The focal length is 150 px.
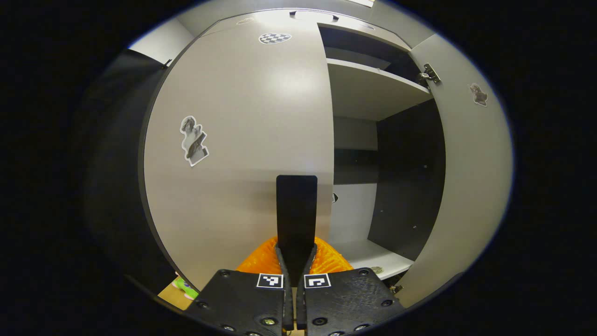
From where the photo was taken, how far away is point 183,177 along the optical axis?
137 millimetres

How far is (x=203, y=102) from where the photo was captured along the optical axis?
135 millimetres

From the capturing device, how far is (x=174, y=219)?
136 mm

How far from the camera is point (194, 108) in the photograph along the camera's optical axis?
5.27 inches

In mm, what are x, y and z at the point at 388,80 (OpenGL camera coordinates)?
(157, 174, -176)

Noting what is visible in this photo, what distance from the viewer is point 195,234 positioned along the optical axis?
0.14 meters

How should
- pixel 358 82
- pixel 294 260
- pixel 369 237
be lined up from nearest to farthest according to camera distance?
pixel 294 260 → pixel 358 82 → pixel 369 237

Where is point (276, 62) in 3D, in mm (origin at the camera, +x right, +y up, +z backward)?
(-26, 156, -142)

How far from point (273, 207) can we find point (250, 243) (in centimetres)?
6.1

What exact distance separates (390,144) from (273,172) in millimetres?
360

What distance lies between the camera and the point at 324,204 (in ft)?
0.51

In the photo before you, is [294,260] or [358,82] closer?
[294,260]

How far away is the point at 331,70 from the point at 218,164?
0.721ft

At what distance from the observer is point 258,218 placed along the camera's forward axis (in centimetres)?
14.9

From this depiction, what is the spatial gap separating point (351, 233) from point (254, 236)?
0.41 m

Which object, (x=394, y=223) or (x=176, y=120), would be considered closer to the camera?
(x=176, y=120)

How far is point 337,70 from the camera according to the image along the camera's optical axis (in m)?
0.18

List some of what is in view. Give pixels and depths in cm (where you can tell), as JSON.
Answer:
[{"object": "cut-out sticker", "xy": [193, 141], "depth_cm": 13.6}, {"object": "shoe cabinet", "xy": [373, 89], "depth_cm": 22.0}, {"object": "checkered sticker", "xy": [274, 38]}, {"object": "hinge", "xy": [427, 75]}]
